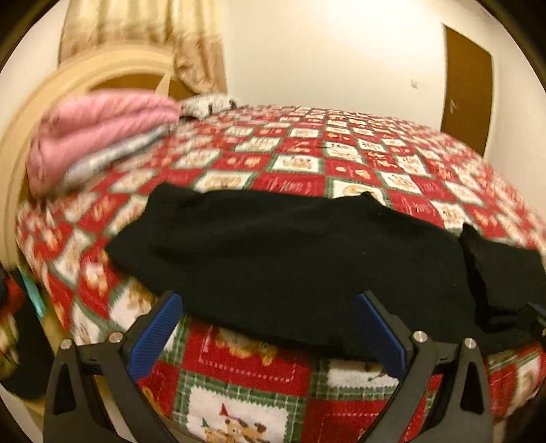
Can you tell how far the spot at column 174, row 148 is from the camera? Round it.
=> It's 49 cm away.
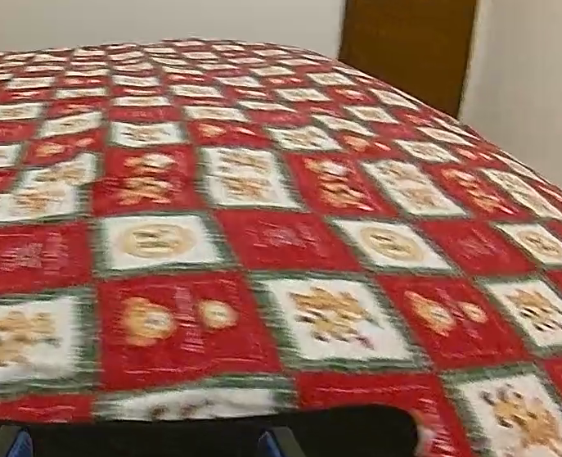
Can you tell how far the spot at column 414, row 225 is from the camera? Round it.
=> It's 47 cm away.
